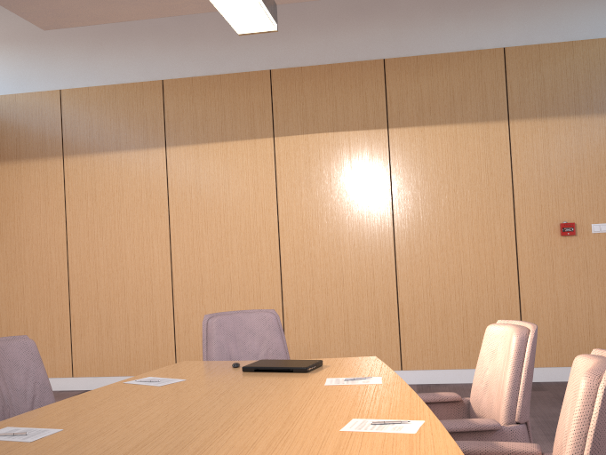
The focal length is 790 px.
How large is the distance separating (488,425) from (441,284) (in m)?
4.38

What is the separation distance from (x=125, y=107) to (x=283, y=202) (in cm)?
185

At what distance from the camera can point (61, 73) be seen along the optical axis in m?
7.89

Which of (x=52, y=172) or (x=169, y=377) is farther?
(x=52, y=172)

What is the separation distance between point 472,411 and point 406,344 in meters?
3.85

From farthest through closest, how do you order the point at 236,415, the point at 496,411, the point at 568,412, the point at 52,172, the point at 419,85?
the point at 52,172 > the point at 419,85 > the point at 496,411 > the point at 236,415 > the point at 568,412

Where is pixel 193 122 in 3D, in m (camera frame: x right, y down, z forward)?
(-1.08, -1.03, 7.68)

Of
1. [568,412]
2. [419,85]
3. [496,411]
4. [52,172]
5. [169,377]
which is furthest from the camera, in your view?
[52,172]

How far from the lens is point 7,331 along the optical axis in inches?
311

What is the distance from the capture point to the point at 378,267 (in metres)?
7.41

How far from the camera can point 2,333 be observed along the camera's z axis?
7917 mm

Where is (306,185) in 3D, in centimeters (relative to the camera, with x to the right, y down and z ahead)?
(3, -40, 751)

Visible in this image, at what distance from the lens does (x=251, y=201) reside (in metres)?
7.58

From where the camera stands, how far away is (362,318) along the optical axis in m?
7.42

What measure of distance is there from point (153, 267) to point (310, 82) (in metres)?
2.36

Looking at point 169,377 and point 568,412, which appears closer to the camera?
point 568,412

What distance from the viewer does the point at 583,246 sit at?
23.5 feet

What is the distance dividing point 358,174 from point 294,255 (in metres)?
0.98

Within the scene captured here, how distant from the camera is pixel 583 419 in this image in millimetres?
2134

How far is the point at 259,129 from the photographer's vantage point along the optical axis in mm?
7585

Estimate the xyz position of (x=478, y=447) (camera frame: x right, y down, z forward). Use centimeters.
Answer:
(58, 73, 266)

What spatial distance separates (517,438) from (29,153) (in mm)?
6256

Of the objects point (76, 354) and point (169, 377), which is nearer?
point (169, 377)
